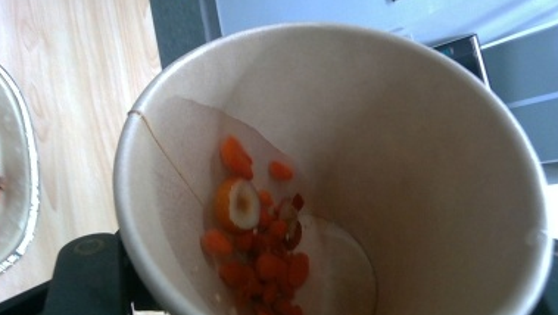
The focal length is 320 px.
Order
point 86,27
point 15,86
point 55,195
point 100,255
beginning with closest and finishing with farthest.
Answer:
point 100,255 < point 15,86 < point 55,195 < point 86,27

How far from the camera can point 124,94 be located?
1.393 feet

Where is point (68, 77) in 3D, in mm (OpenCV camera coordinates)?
(-243, -93, 361)

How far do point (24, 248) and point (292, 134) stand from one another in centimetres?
17.7

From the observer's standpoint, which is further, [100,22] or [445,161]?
[100,22]

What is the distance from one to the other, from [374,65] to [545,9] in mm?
1812

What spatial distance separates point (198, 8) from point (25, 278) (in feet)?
5.541

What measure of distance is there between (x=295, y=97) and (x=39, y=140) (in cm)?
32.9

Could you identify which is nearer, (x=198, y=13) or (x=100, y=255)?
(x=100, y=255)

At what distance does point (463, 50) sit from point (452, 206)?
175.7 centimetres

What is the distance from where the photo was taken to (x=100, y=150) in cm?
37.7

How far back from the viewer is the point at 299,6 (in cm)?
146.3

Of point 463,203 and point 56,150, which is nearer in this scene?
point 463,203

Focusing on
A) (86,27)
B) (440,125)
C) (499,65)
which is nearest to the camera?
(440,125)

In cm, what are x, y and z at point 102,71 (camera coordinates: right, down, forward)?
(-22.6, -11.0, 40.2)

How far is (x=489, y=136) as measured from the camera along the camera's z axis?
75 millimetres

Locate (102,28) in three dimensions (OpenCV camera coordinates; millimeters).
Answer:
(-235, -171, 417)

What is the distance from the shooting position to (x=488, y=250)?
0.069m

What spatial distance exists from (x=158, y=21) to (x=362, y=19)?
0.888 m

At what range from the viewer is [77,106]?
362 mm

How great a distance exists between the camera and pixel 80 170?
0.350 m

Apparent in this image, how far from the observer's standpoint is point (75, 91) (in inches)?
14.37

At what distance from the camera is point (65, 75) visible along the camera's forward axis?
35.8 cm
